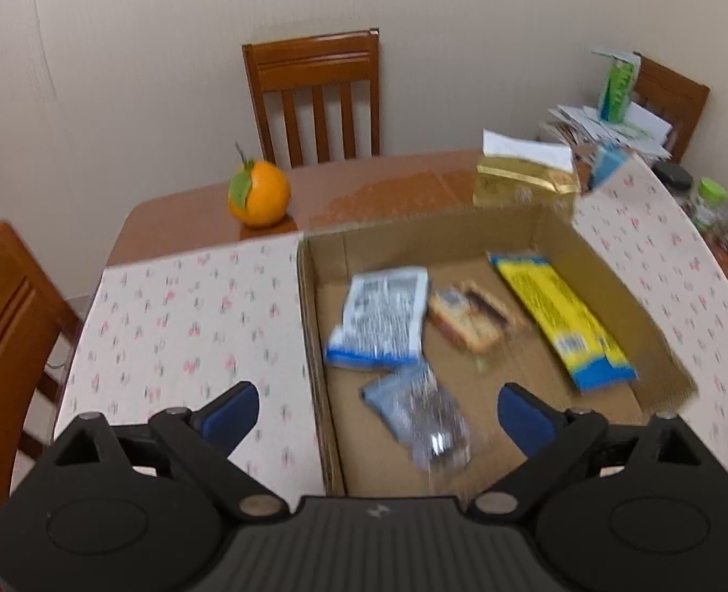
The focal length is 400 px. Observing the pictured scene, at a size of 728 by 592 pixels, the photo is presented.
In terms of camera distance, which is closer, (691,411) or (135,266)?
(691,411)

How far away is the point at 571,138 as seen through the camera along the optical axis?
1.08m

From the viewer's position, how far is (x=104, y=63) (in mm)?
855

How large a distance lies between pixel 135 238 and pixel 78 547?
546 mm

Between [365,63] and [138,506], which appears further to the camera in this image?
[365,63]

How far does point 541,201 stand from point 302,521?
393 millimetres

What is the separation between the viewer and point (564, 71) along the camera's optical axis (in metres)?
1.14

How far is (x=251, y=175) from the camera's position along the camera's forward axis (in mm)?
442

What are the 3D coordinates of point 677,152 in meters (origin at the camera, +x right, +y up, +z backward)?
(1.070, 0.491, -0.995)

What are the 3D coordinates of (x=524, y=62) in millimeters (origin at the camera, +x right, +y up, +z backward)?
(535, 787, -1107)

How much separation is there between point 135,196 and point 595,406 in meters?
1.40

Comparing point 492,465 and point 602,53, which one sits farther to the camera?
point 602,53

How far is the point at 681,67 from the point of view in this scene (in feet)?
2.86

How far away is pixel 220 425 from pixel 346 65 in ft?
3.67

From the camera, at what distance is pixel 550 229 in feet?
1.22

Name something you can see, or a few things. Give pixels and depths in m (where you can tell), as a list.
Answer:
- shallow cardboard box (593, 248)
- silvery grey packet (421, 415): 0.260 m
- gold tissue pack (526, 181): 0.440 m
- brown biscuit pack (472, 318): 0.315 m

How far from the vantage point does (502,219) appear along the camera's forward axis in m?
0.38

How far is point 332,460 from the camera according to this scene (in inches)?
8.08
